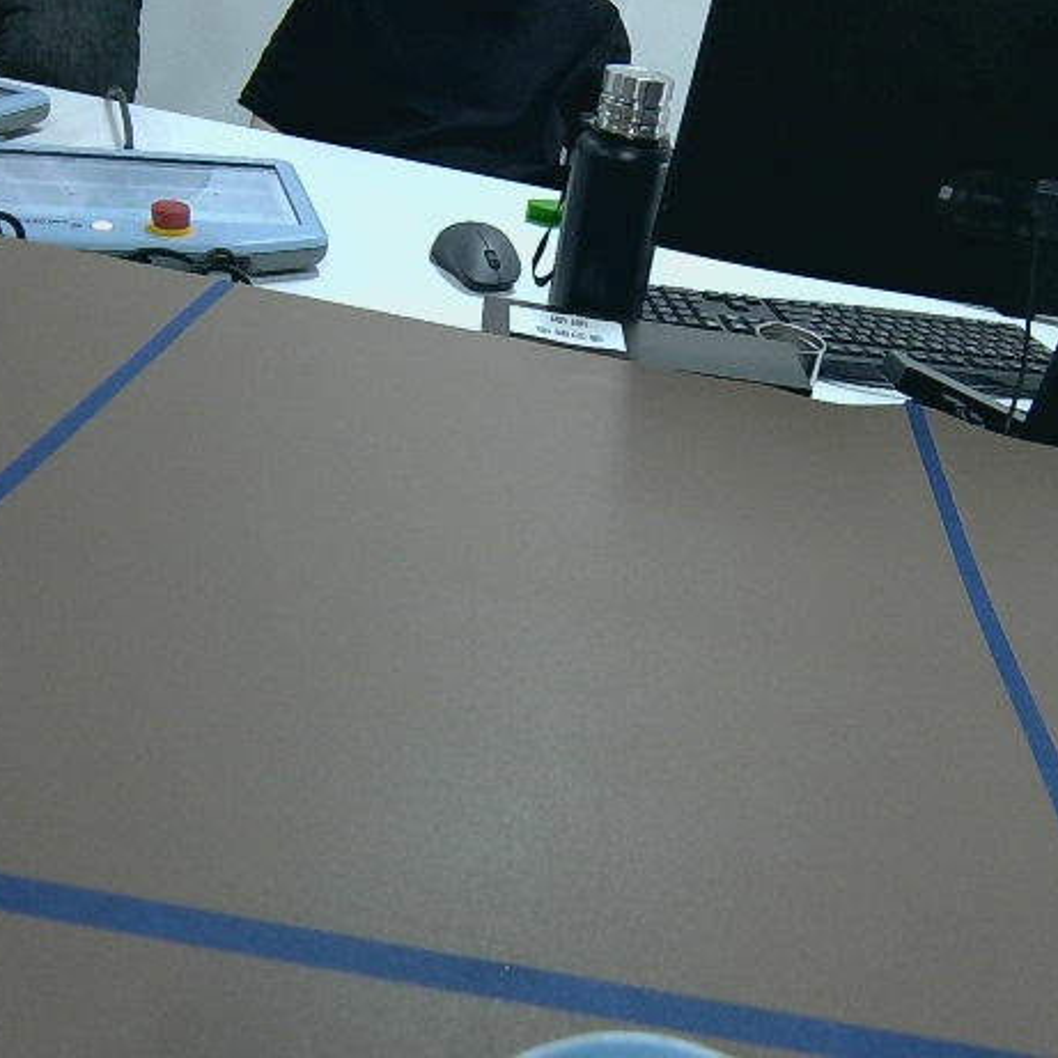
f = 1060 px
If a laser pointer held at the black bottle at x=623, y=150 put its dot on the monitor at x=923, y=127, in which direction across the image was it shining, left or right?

right

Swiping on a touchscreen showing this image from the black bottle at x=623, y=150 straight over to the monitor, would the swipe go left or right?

right

